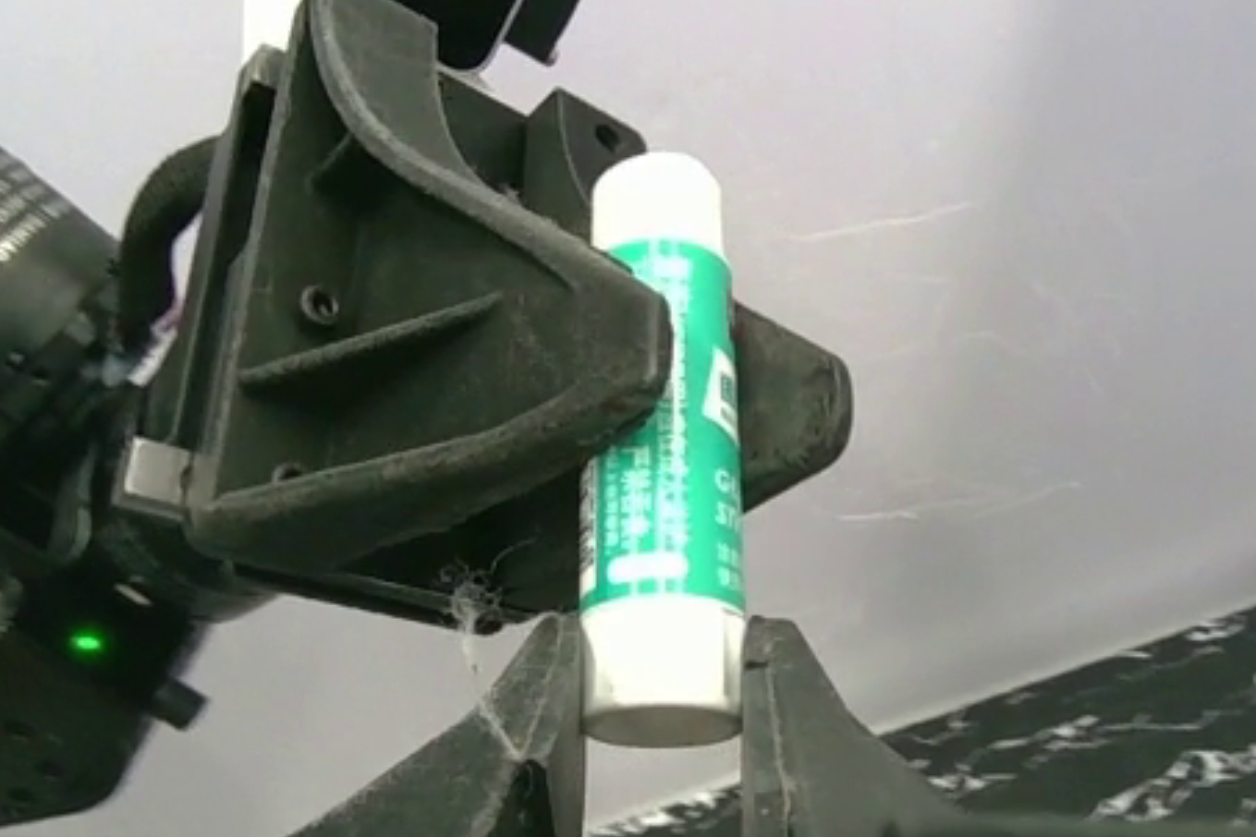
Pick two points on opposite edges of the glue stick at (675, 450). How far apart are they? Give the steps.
True span ~ 1.5 cm
Endpoints: (608, 450), (738, 450)
Span in the image = 738 - 608 = 130 px
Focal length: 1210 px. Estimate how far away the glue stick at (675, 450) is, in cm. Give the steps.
Distance = focal length * true span / span in the image = 1210 * 1.5 / 130 = 14.0 cm
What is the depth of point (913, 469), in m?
0.758
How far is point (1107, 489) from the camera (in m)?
0.802
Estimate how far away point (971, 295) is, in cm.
70.6
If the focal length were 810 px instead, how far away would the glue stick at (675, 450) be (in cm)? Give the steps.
Distance = focal length * true span / span in the image = 810 * 1.5 / 130 = 9.3 cm
